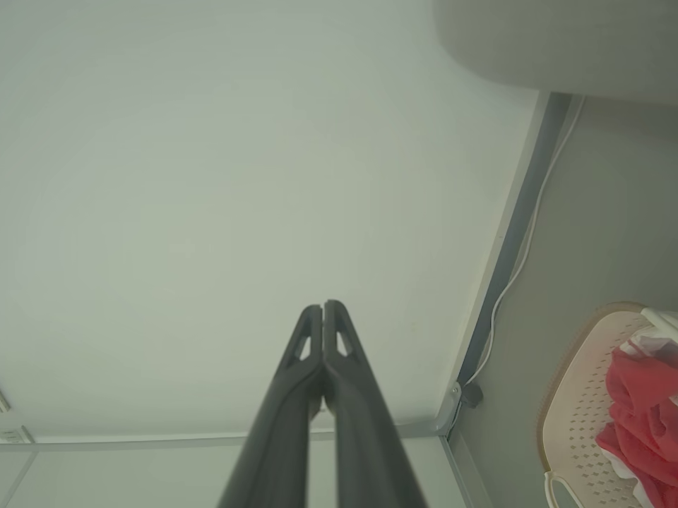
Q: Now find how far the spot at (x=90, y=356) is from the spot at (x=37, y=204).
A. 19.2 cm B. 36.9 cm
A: B. 36.9 cm
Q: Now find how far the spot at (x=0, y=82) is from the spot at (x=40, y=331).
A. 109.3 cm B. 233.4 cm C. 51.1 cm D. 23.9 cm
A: C. 51.1 cm
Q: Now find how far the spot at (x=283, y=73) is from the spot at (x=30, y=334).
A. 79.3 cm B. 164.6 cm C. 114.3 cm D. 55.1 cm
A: A. 79.3 cm
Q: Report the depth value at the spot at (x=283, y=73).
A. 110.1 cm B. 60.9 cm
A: B. 60.9 cm
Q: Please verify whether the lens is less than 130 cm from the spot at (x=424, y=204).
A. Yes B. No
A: A. Yes
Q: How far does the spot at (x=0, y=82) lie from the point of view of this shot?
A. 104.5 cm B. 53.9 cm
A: B. 53.9 cm
